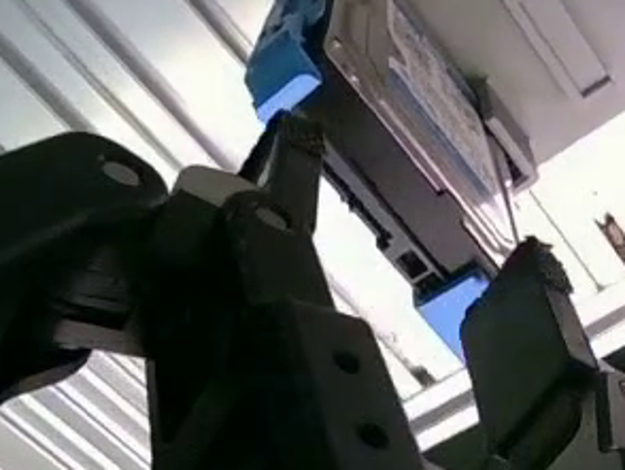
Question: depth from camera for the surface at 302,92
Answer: 18.8 cm

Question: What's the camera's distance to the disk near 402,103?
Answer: 21.9 cm

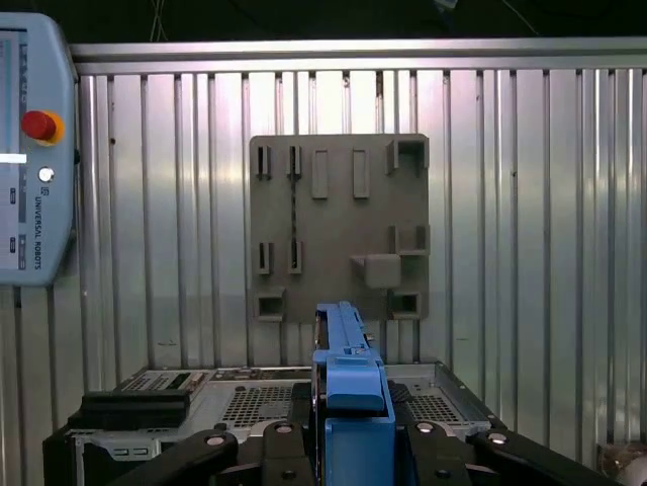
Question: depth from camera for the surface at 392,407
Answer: 13.4 cm

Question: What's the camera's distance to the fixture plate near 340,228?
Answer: 46.9 cm

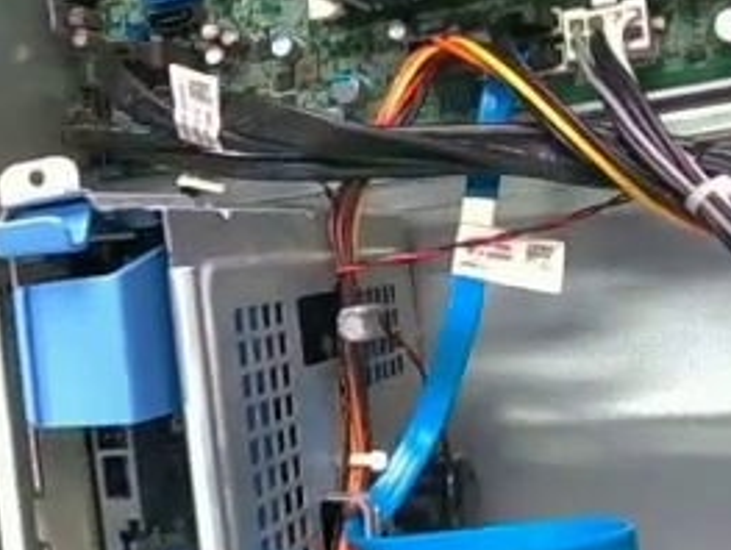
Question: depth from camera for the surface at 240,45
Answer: 32.3 cm

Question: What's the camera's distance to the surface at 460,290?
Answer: 26.0 cm

